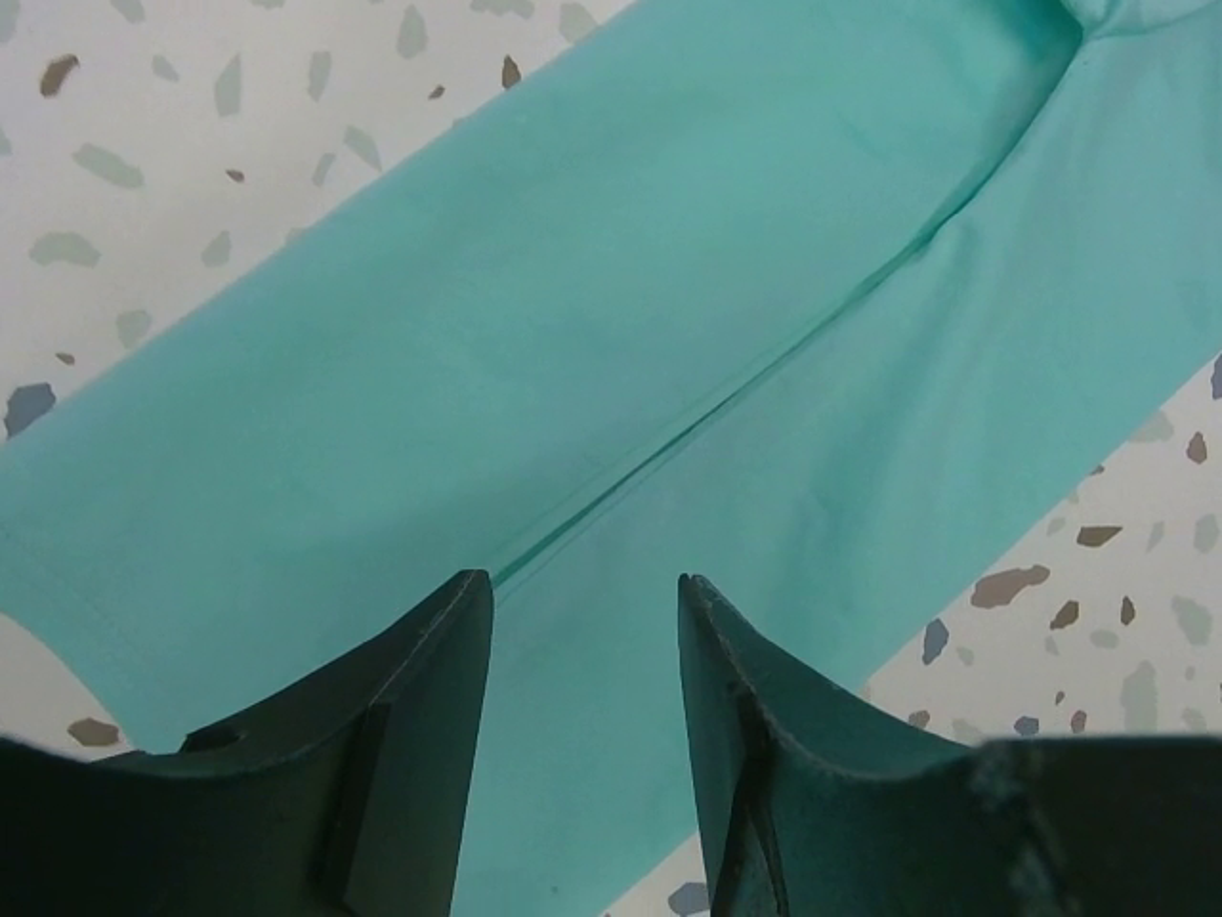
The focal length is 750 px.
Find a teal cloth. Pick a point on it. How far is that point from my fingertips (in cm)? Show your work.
Where the fingertips would meet: at (582, 587), depth ≈ 14.8 cm
Teal cloth: at (778, 297), depth ≈ 24.5 cm
Ahead = object depth − fingertip depth = 24.5 − 14.8 = 9.7 cm
Right of the fingertips ≈ 5.9 cm
Down from the fingertips ≈ -7.9 cm
Total distance = √(ahead² + right² + down²) = √(9.7² + 5.9² + (-7.9)²) = 13.8 cm
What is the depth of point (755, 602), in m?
0.248
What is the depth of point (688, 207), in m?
0.239
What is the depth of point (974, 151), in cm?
25.3
